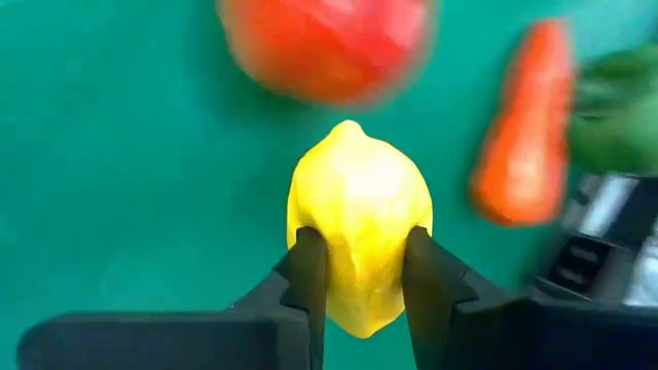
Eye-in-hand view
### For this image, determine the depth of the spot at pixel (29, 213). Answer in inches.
about 5 in

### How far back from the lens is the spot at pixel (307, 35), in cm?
about 11 cm

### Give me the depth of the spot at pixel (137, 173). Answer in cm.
about 15 cm

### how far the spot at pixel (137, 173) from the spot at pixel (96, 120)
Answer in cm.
about 3 cm

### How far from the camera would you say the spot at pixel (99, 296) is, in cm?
about 15 cm

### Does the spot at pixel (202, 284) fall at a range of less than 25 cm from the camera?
yes

